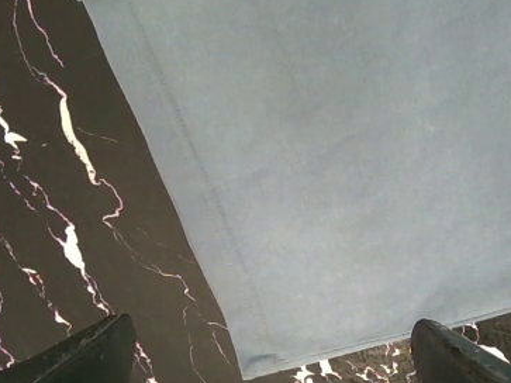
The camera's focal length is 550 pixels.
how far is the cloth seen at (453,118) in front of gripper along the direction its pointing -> The cloth seen at (453,118): 12.9 cm.
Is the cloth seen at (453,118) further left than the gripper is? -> no
